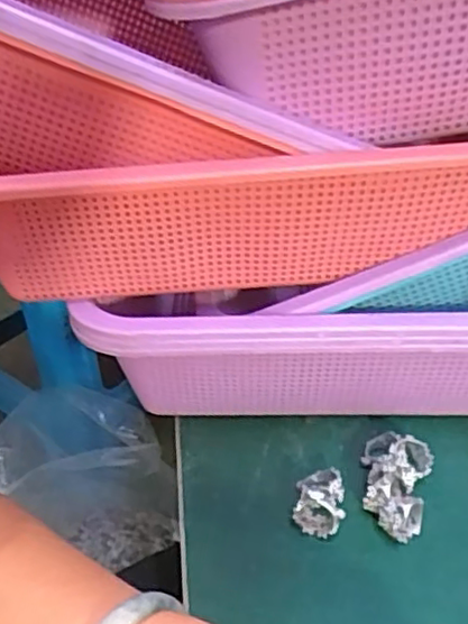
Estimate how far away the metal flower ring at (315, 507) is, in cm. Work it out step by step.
Edge pixels: (320, 469), (320, 539)
Real size ≈ 3.4 cm
Size in pixels = 539 − 469 = 70 px
Focal length ≈ 700 px
Distance = focal length × real size ÷ size in pixels = 700 × 3.4 ÷ 70 = 34.0 cm
